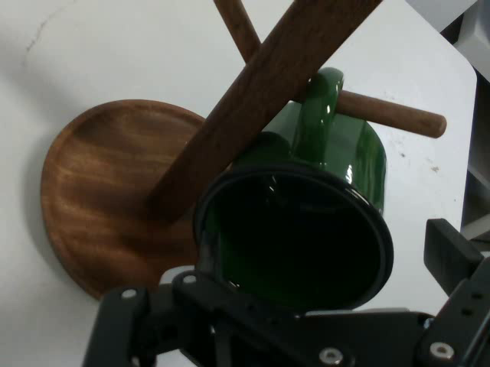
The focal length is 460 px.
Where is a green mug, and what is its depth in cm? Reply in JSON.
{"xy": [306, 229], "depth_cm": 25.9}
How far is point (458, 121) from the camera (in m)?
0.58
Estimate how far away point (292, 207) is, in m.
0.26
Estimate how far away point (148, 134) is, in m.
0.31
